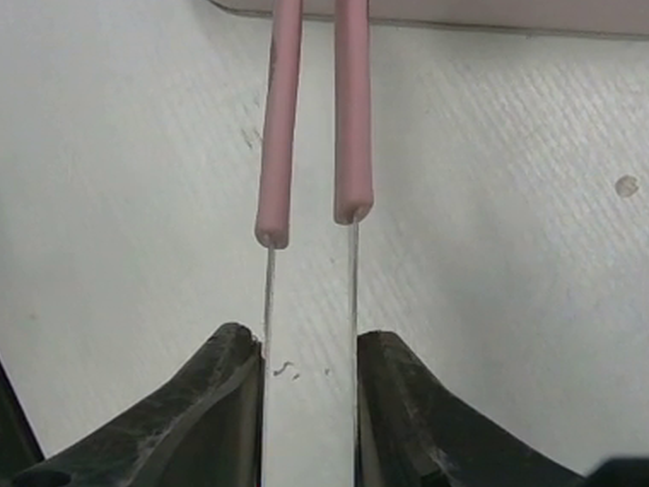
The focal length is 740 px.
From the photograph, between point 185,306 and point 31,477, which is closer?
point 31,477

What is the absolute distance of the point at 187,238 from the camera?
27.4 centimetres

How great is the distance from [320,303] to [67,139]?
11.9cm

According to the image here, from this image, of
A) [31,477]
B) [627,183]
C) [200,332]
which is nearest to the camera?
[31,477]

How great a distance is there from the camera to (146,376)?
0.917 ft

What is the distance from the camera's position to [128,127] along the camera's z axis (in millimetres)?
280

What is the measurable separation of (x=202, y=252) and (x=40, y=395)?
9.1cm

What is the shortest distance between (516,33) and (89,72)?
15.8 cm

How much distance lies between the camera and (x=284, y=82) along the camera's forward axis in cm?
13.9

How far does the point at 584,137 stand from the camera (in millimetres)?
236

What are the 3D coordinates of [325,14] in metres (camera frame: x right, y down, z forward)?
(0.000, -0.077, 0.251)

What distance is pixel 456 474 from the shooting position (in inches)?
2.94

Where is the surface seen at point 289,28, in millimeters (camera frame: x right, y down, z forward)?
(-6, -40, 137)

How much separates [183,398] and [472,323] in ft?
0.530

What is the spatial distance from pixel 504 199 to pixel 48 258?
175 mm

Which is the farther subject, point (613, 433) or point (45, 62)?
point (45, 62)

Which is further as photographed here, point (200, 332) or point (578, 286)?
point (200, 332)

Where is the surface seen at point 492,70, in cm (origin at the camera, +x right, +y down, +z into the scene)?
(5.5, -5.6, 24.3)

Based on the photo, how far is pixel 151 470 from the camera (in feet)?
0.246

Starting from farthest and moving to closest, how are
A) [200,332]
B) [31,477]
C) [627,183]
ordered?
[200,332] → [627,183] → [31,477]

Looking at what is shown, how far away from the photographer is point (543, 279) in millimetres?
240

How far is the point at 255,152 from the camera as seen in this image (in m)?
0.267

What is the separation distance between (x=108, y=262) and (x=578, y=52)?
7.21 inches
